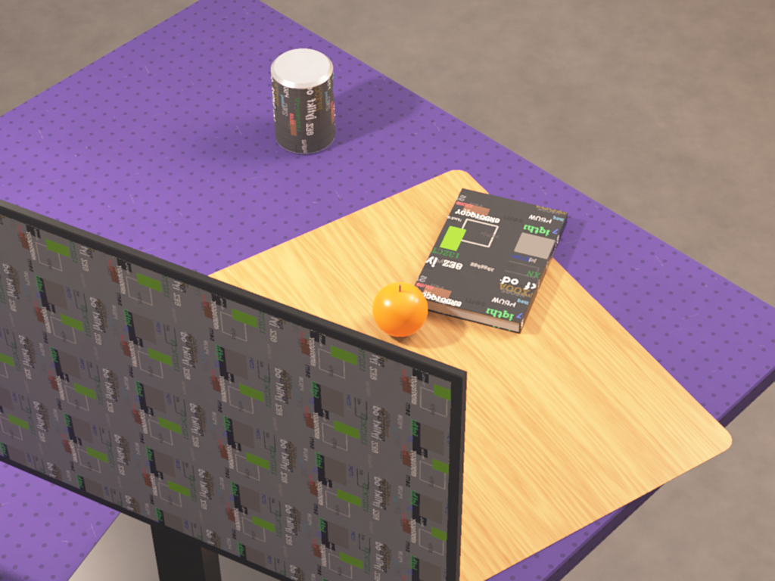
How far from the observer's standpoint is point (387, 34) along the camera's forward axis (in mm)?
3843

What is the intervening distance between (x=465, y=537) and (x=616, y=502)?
15.9cm

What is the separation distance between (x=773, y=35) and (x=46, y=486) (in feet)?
7.981

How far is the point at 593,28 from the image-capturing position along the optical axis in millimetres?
3852

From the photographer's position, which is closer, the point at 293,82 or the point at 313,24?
the point at 293,82

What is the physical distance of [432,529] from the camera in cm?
143.9

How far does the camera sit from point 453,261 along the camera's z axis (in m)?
2.030

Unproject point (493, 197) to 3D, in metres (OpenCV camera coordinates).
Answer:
(0.123, -0.108, 2.104)

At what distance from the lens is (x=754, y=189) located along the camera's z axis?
348.8 cm

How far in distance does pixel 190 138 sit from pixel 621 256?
0.553 m

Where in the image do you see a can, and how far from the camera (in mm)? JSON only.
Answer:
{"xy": [303, 100], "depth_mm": 2124}

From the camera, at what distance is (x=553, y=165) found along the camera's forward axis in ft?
11.622

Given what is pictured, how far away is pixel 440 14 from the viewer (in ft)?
12.763

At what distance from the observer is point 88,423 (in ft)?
5.186

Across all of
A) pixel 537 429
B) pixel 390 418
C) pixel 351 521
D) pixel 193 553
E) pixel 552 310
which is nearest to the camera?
pixel 390 418

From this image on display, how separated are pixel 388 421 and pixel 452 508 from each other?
94 mm

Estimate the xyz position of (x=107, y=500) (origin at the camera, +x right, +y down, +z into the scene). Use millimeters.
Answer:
(-257, 193, 1654)

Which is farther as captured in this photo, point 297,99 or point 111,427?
point 297,99
